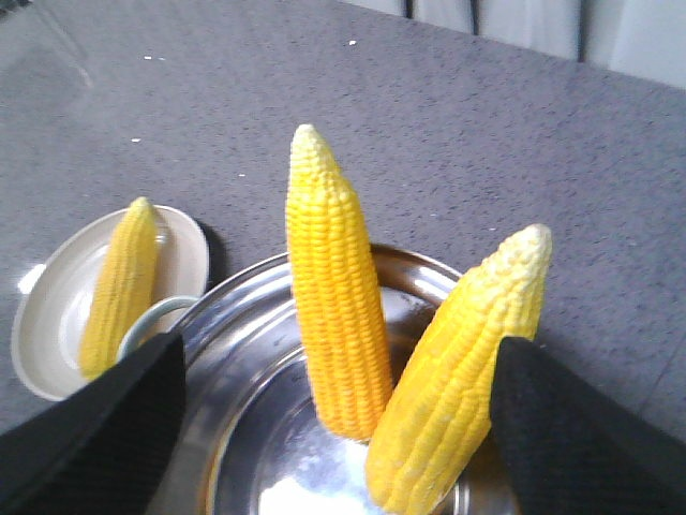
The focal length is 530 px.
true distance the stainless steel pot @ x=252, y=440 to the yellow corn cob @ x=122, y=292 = 20.3 cm.
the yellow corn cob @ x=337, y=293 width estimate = 4.3 cm.
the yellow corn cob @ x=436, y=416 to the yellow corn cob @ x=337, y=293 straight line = 7.3 cm.
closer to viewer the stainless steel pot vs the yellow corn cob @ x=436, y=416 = The yellow corn cob.
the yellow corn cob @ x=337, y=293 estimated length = 17.2 cm.
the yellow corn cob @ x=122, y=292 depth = 46.0 cm.
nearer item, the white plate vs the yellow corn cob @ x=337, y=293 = The yellow corn cob.
